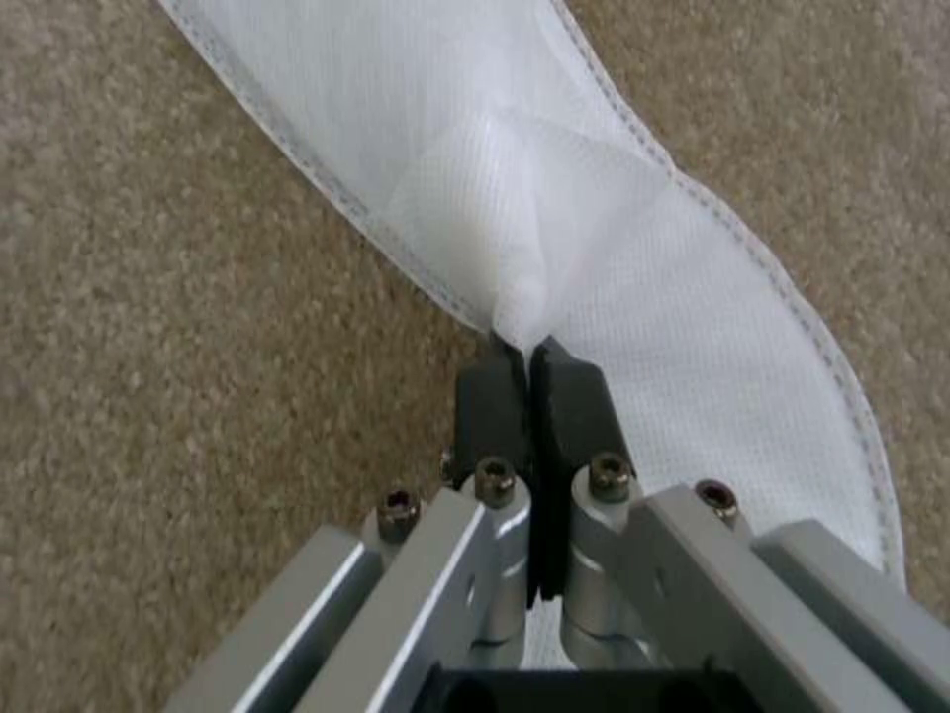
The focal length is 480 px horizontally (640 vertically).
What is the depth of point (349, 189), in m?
0.130
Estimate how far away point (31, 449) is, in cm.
9.9
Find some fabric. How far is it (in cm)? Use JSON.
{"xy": [466, 130], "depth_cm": 12.8}
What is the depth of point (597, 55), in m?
0.148
